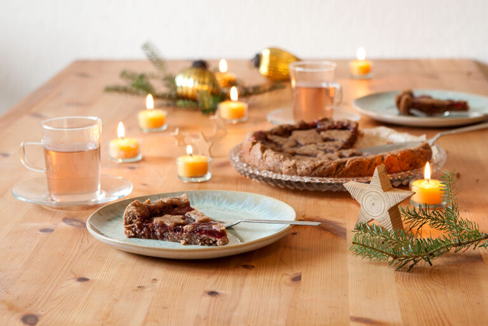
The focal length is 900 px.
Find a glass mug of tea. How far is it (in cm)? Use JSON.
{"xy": [70, 158], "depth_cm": 110.6}
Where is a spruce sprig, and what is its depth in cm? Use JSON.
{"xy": [171, 88], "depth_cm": 164.1}
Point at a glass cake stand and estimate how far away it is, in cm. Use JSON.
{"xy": [326, 182], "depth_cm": 110.6}
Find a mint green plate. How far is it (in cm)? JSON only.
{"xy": [208, 205], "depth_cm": 106.6}
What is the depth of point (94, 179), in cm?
112.5
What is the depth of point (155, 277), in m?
0.934
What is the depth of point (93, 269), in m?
0.953
